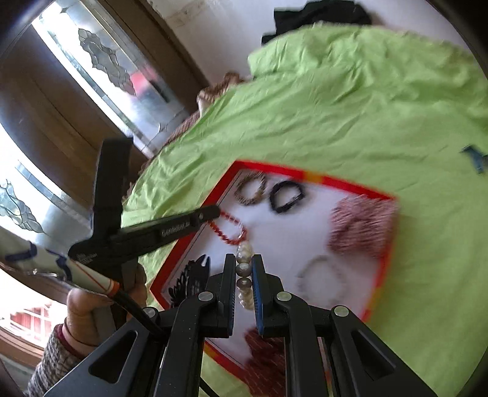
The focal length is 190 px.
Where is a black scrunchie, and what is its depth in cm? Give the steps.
Location: (287, 183)
Edge pixels: (271, 206), (299, 183)
Size in pixels = √((299 - 271)² + (206 - 183)²) = 36 px
True size ≈ 5.4 cm
Depth = focal length · true size / size in pixels = 190 · 5.4 / 36 = 28.5 cm
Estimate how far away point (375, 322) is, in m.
0.134
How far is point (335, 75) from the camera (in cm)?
32.2
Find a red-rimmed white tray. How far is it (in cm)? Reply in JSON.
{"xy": [288, 240], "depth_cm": 22.9}
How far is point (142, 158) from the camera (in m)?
0.871
